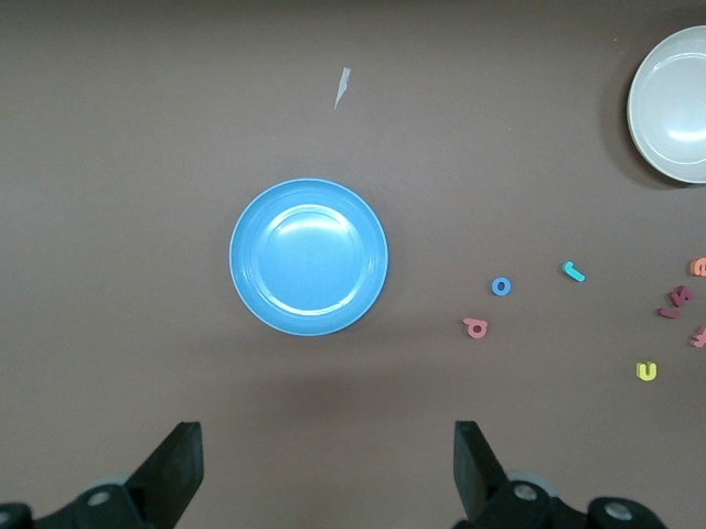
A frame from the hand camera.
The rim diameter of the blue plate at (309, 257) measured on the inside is 18.6 cm.
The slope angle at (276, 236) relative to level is 3°.
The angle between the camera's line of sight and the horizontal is 87°.
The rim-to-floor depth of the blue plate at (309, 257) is 1.7 cm.
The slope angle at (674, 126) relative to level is 2°.
